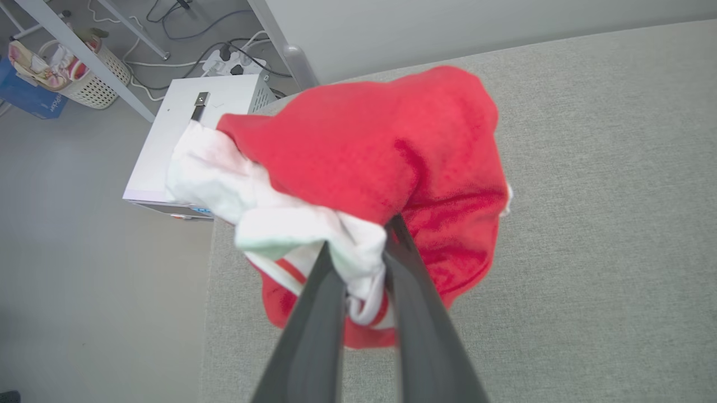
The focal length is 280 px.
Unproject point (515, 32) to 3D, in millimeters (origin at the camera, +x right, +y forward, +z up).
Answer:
(294, 501, 300)

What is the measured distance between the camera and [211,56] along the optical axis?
0.912 m

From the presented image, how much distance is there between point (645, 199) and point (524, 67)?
0.568ft

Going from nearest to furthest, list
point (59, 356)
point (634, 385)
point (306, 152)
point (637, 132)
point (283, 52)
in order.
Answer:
point (306, 152) → point (634, 385) → point (637, 132) → point (283, 52) → point (59, 356)

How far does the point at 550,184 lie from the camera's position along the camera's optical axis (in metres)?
0.237

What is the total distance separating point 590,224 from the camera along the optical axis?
220 mm

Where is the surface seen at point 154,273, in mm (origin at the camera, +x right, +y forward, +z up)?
(-543, 715, -217)

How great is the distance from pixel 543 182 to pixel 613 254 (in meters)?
0.076

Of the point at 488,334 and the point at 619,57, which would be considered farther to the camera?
the point at 619,57

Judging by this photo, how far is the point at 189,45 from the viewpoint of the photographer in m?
1.015

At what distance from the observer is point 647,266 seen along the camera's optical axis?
20.2 cm

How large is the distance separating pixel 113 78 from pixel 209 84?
32.7cm

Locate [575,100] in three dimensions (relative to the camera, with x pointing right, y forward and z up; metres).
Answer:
(0.215, 0.264, 0.091)

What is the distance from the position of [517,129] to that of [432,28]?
0.338 metres

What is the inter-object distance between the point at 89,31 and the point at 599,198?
1444 mm

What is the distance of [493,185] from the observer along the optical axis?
3.57 inches

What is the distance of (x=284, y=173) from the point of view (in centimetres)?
8.2

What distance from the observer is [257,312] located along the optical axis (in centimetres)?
25.9

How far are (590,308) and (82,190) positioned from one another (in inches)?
51.01

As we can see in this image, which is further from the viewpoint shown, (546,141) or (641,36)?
(641,36)

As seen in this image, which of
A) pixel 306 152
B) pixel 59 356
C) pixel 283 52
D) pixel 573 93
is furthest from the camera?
pixel 59 356

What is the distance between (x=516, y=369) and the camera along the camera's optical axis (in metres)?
0.200

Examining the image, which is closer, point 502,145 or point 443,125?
point 443,125
